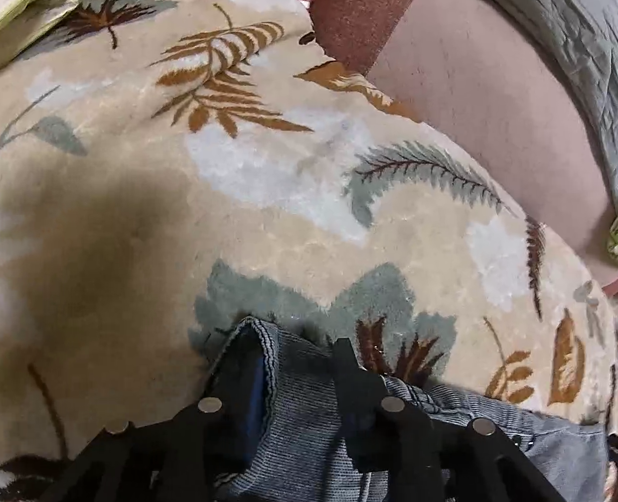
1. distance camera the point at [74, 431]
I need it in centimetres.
7.1cm.
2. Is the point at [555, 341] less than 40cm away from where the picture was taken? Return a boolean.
True
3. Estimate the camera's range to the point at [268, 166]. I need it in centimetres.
16.2cm.
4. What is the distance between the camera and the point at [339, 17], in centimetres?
26.1cm.
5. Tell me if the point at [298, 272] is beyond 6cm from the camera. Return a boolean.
True
